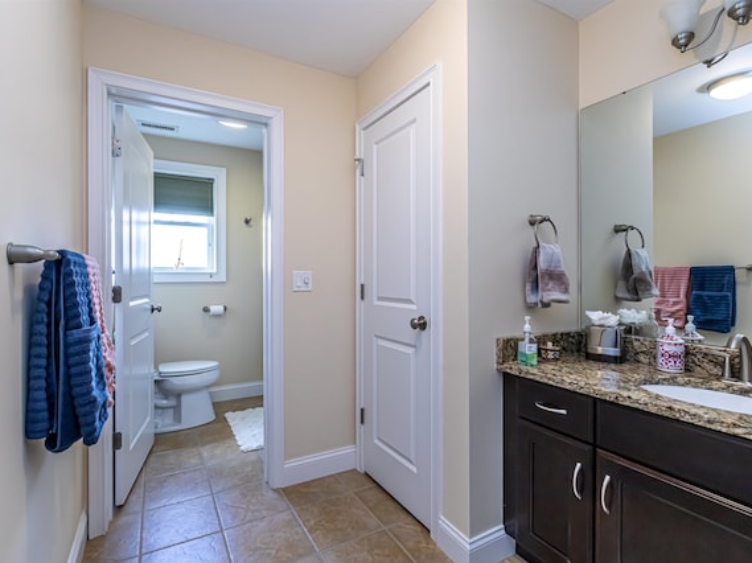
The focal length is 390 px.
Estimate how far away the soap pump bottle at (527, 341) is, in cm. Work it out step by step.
Edges: (527, 315), (527, 366)
True size ≈ 20.6 cm
Apparent size = 366 - 315 = 51 px
Distance = focal length · true size / apparent size = 390 · 20.6 / 51 = 157.5 cm
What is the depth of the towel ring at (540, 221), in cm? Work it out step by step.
Edges: (529, 225), (556, 225)
True size ≈ 11.7 cm
Apparent size = 556 - 529 = 27 px
Distance = focal length · true size / apparent size = 390 · 11.7 / 27 = 169.0 cm
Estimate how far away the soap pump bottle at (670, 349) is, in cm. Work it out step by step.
Edges: (671, 318), (671, 373)
True size ≈ 21.0 cm
Apparent size = 373 - 318 = 55 px
Distance = focal length · true size / apparent size = 390 · 21.0 / 55 = 148.9 cm
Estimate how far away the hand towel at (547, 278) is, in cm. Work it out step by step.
Edges: (546, 243), (546, 307)
True size ≈ 26.5 cm
Apparent size = 307 - 243 = 64 px
Distance = focal length · true size / apparent size = 390 · 26.5 / 64 = 161.5 cm
